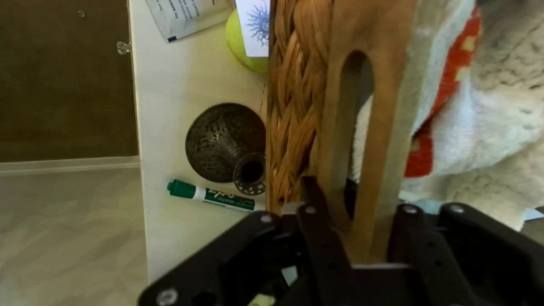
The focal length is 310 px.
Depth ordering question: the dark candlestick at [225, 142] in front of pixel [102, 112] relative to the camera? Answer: yep
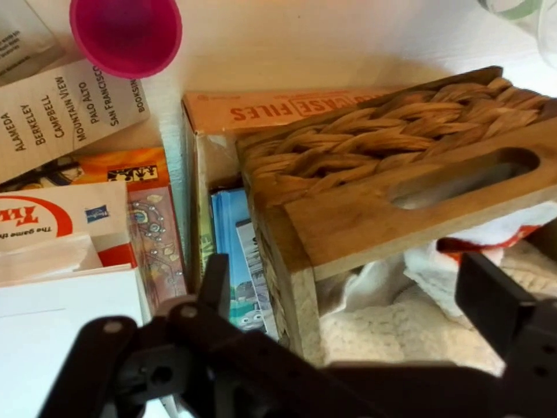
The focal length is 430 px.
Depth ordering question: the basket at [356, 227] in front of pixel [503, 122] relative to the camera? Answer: yep
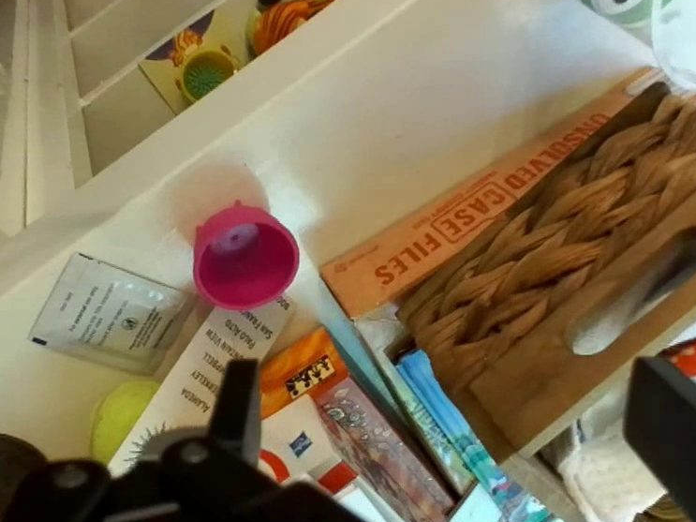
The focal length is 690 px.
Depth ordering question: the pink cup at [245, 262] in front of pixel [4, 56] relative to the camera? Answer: yep
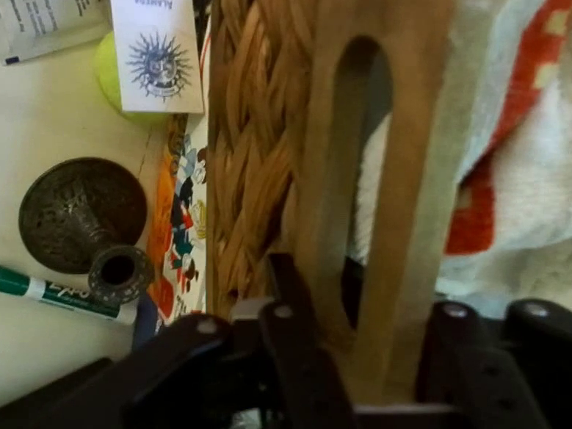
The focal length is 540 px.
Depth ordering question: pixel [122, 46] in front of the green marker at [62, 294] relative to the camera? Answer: yep
